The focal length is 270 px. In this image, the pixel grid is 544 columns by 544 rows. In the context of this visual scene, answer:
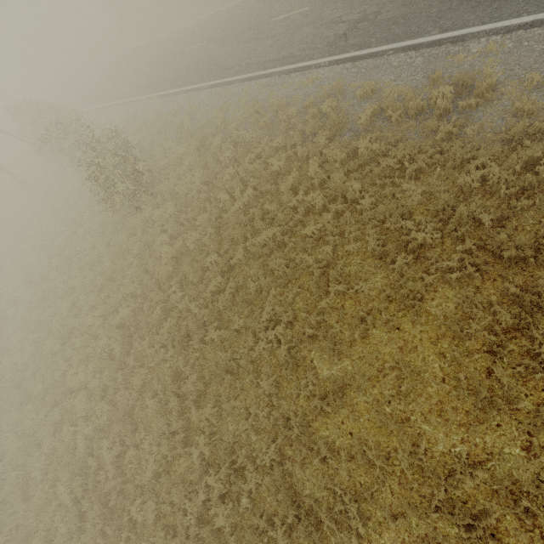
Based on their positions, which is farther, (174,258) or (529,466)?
(174,258)

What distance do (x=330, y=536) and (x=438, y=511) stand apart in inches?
82.9

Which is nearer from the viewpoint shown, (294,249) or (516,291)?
(516,291)

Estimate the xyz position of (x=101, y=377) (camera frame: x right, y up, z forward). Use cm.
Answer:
(-633, -393, 1011)

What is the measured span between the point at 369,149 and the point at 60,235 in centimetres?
1799

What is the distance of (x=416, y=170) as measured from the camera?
7.33 metres

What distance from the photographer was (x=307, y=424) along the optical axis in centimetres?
622

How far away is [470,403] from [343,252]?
13.6 ft

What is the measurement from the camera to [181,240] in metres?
10.6

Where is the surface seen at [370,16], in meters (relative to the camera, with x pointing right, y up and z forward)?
(3.72, 9.69, 10.32)

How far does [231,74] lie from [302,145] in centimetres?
754

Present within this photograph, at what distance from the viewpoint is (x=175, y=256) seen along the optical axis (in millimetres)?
10594

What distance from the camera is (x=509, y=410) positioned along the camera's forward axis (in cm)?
485

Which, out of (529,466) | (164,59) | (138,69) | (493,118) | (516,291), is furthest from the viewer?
(138,69)

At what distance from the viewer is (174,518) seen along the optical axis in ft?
22.6

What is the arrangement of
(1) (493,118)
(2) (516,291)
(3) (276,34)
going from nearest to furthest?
1. (2) (516,291)
2. (1) (493,118)
3. (3) (276,34)

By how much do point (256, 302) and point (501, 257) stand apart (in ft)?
19.7

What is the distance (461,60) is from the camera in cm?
785

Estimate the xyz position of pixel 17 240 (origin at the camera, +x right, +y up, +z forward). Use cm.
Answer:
(-1746, 219, 1866)

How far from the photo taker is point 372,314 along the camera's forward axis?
6328mm

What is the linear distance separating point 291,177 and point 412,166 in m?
3.48

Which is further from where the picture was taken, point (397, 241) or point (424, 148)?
point (424, 148)

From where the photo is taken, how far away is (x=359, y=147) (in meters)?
8.09
